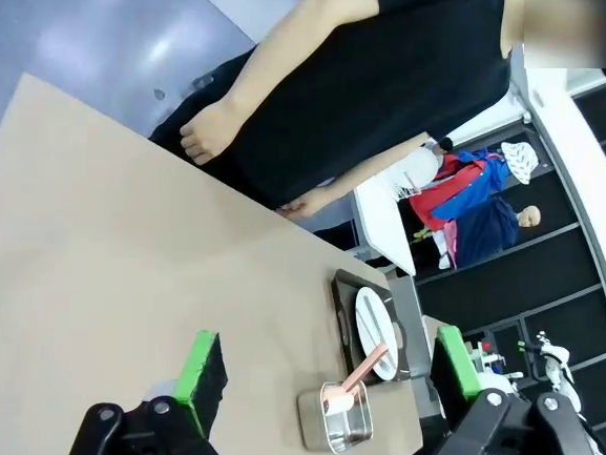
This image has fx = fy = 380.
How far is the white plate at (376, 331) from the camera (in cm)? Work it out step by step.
Physical span ~ 25.7 cm
Edges: (365, 287), (388, 379)
Apparent span = sqrt((388 - 365)**2 + (379 - 287)**2) = 95 px
Depth = focal length * physical span / apparent span = 380 * 25.7 / 95 = 102.8 cm
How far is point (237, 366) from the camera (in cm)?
51.9
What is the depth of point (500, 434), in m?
0.09
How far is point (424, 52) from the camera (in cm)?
55.9
